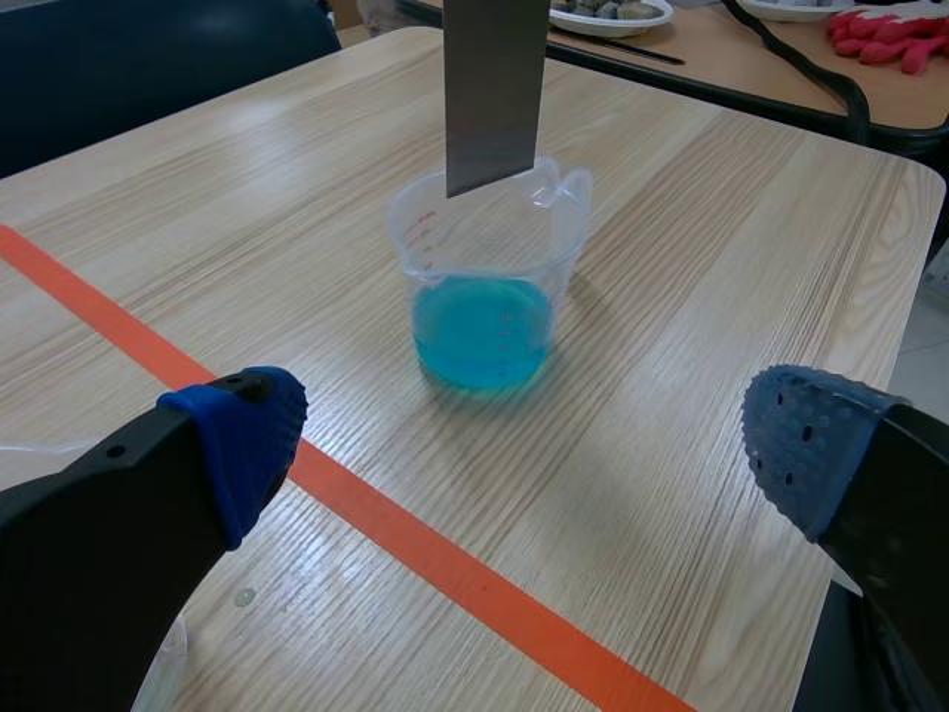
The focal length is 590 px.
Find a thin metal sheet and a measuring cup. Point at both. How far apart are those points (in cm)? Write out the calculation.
Thin metal sheet: at (496, 37), depth ≈ 19.9 cm
Measuring cup: at (490, 255), depth ≈ 33.4 cm
Offset in the image plane ≈ 5.0 cm
Depth offset = 33.4 - 19.9 = 13.5 cm
Total distance = √(offset in the image plane² + depth offset²) = √(5.0² + 13.5²) = 14.4 cm
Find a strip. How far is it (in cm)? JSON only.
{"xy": [544, 637], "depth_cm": 22.4}
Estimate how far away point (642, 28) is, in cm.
66.9
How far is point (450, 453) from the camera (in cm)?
28.1
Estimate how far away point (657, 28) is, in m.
0.712
